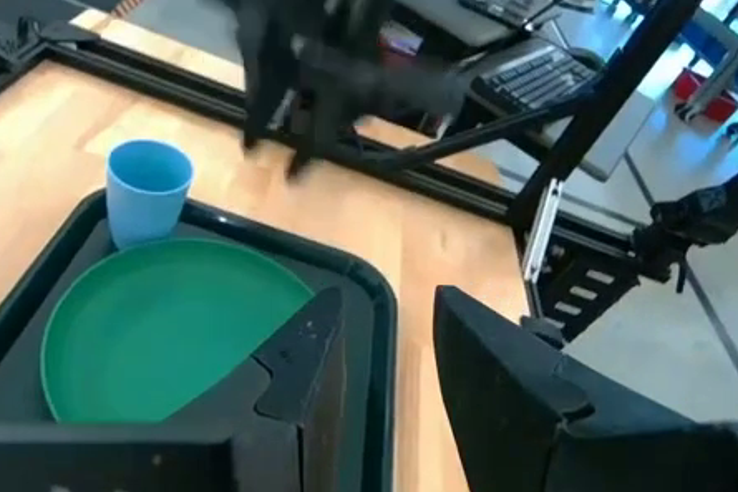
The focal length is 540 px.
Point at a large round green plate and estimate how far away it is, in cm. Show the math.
Pixel: (168, 312)
Edge pixels: (47, 400), (256, 254)
Apparent size = √((256 - 47)² + (400 - 254)²) = 255 px
True size ≈ 22.8 cm
Depth = focal length × true size / apparent size = 540 × 22.8 / 255 = 48.3 cm
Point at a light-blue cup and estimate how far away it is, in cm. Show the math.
Pixel: (150, 168)
Edge pixels: (150, 141), (150, 241)
Apparent size = 241 - 141 = 100 px
True size ≈ 9.7 cm
Depth = focal length × true size / apparent size = 540 × 9.7 / 100 = 52.4 cm
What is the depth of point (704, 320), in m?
2.491
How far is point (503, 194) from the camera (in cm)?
86.2
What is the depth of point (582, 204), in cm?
285.2
